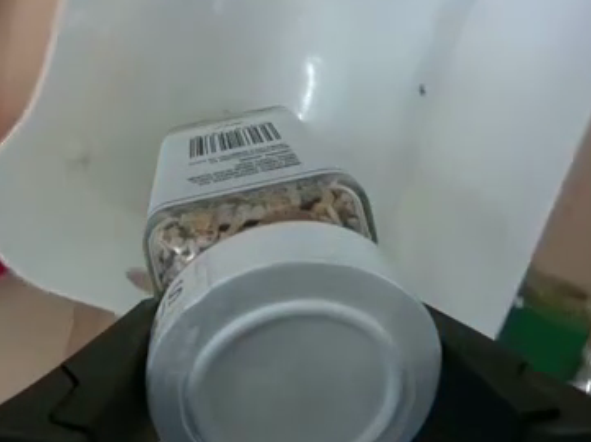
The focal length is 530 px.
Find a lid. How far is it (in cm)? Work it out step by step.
Pixel: (293, 365)
Opposite edges: (148, 360), (439, 360)
Apparent size = 439 - 148 = 291 px
Actual size ≈ 4.2 cm
Depth = focal length × actual size / apparent size = 530 × 4.2 / 291 = 7.6 cm
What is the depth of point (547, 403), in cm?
6.3
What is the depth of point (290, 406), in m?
0.077
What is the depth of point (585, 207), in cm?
21.7
